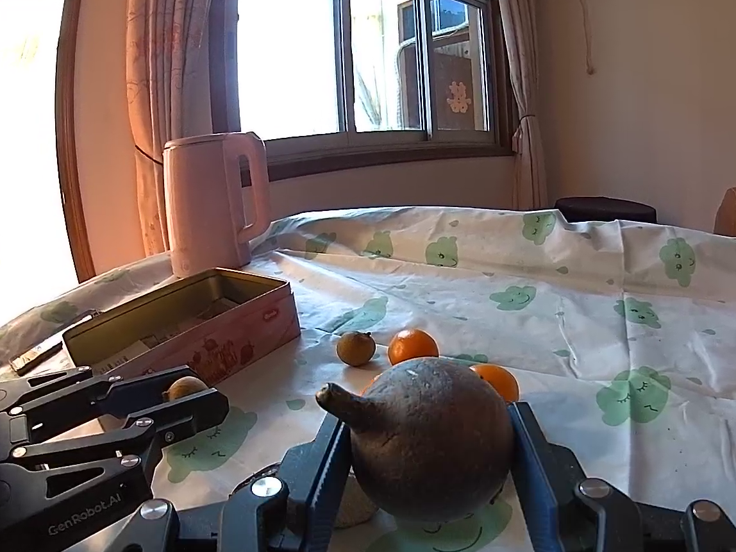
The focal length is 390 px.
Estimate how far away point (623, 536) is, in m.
0.057
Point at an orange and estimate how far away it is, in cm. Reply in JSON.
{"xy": [409, 343], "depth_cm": 26.0}
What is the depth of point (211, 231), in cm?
51.8
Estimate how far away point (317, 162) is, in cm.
141.4
